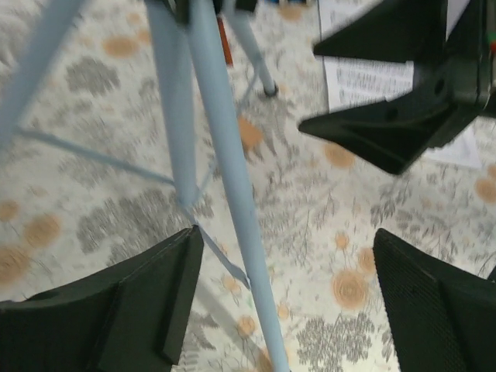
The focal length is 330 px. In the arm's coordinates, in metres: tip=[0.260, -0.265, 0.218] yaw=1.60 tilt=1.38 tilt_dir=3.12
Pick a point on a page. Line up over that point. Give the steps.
Page: pixel (363, 81)
Spot straight below the gripper: (264, 266)
Gap right in the image ~ 0.161 m
Gap up in the image ~ 0.325 m
Image right, in the arm's axes = (cos(yaw), sin(yaw)) = (cos(1.60), sin(1.60)) = (-0.029, 1.000)
Image up, in the arm's axes = (-sin(yaw), cos(yaw)) = (-1.000, -0.029)
Move = gap right * image right + gap up * image up = 0.161 * (-0.029, 1.000) + 0.325 * (-1.000, -0.029) = (-0.330, 0.152) m
New position = tip + move = (0.260, -0.265) + (-0.330, 0.152) = (-0.070, -0.113) m
Length of the move = sqrt((-0.330)**2 + 0.152**2) = 0.363 m
Lined up before moving (within 0.02 m)? 0.363 >= 0.02, so no
